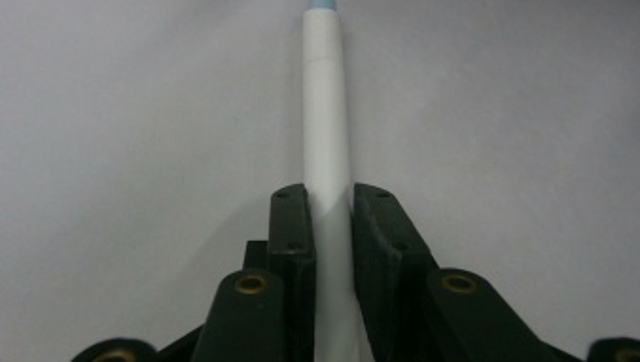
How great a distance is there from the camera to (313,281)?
73mm

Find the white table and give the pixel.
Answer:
(46,154)

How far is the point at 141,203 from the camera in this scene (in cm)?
12.1

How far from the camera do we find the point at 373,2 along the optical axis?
161mm

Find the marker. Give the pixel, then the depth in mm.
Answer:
(328, 154), 104 mm

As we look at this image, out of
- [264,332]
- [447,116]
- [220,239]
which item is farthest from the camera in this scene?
[447,116]

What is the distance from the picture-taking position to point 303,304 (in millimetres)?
73

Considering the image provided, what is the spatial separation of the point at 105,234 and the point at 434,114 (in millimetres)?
110

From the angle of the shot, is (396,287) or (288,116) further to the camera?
(288,116)

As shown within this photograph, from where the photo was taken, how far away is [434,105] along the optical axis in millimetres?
141

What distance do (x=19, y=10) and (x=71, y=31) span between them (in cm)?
2.6

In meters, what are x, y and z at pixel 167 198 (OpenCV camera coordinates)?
(-0.046, 0.005, 0.122)

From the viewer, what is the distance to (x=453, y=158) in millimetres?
132

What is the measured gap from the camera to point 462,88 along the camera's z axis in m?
0.144

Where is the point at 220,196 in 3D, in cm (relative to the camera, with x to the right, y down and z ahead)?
(-3.0, 0.5, 12.3)

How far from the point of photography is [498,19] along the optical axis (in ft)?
0.523

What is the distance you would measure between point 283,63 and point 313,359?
103mm

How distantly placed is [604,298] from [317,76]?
101mm

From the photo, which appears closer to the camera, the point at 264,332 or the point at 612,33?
the point at 264,332
